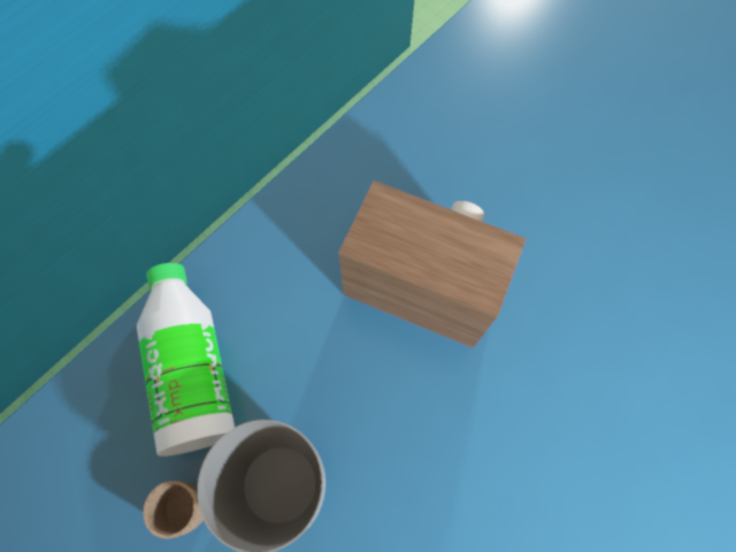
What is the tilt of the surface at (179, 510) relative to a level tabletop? ~0 deg
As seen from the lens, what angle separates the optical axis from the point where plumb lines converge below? ~20 deg
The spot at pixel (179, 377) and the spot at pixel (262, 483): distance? ~10.5 centimeters
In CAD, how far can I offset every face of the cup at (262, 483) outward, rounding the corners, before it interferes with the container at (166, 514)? ~1.9 centimeters
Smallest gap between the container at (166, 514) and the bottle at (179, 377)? ~2.1 centimeters
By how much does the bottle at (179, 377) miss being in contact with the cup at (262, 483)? ~1.3 centimeters
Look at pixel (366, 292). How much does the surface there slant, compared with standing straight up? ~0 deg
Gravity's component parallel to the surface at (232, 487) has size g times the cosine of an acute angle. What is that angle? ~13 deg
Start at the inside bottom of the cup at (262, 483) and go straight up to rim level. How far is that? ~8.4 centimeters
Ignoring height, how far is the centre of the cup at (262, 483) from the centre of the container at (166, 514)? ~7.4 centimeters
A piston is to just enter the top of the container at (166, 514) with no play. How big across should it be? ~3.3 centimeters
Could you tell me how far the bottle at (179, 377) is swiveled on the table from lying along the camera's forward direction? ~17 deg
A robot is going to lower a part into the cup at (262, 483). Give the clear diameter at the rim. ~7.7 centimeters
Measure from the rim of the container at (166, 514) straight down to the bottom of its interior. ~3.7 centimeters
